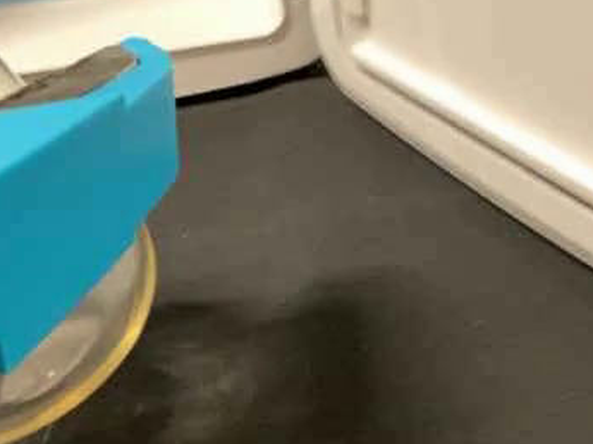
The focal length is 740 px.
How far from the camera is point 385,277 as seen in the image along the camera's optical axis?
0.920 ft

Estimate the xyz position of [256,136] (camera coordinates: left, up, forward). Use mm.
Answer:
(19, 41, 357)

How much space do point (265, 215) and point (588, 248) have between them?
0.130 meters

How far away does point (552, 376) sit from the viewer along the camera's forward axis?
239 mm

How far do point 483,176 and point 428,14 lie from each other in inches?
2.57

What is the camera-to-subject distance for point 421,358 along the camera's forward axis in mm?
252

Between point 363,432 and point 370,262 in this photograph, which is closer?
point 363,432

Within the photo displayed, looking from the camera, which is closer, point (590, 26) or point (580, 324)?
point (590, 26)

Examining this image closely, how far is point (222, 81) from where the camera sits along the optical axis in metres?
0.380

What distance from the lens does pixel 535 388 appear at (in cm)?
23.7

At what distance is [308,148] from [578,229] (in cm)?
13.6

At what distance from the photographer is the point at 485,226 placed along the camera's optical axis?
0.960ft

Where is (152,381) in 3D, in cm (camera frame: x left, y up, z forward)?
(4.8, -5.3, 26.2)

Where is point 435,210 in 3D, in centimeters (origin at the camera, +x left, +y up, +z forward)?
(-5.7, 0.5, 30.3)

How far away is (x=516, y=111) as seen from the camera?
0.254 meters

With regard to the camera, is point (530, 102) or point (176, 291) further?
point (176, 291)

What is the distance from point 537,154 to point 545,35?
0.044 meters

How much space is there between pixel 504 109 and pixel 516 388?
0.096 metres

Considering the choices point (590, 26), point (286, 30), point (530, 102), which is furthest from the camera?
point (286, 30)

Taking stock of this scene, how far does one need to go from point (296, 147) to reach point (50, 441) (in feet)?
0.526

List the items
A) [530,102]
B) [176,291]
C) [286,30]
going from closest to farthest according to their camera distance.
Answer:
[530,102] < [176,291] < [286,30]

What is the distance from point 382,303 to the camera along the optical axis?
272 millimetres

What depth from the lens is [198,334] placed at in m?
0.274
